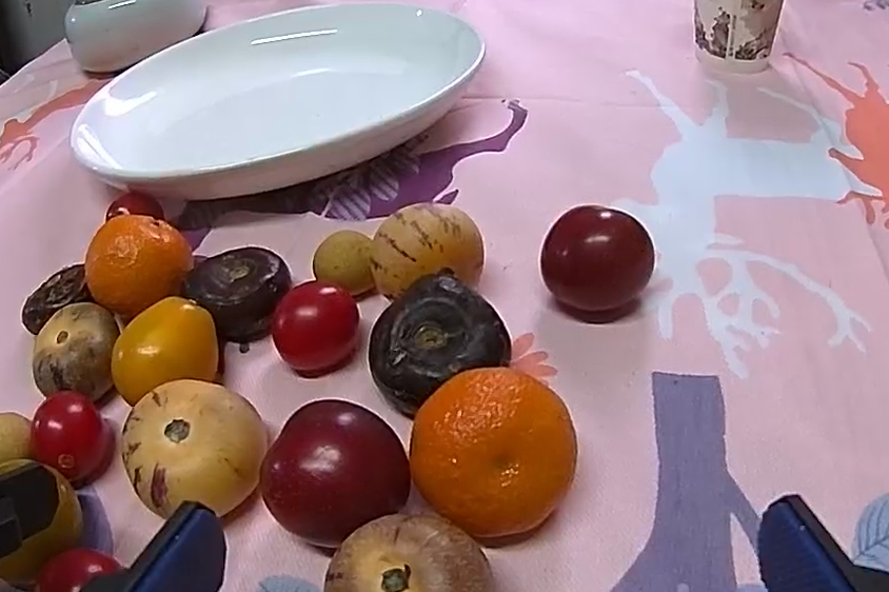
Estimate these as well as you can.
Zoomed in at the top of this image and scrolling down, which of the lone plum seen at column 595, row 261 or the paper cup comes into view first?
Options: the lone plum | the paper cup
the paper cup
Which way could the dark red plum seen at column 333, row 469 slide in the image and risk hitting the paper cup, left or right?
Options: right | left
right
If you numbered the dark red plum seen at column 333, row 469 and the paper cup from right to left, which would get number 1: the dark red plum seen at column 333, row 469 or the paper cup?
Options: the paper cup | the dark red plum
the paper cup
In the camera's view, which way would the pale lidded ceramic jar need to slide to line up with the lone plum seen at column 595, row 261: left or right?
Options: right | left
right
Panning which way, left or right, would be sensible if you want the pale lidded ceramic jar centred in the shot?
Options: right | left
left
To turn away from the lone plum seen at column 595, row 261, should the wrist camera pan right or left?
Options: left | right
left
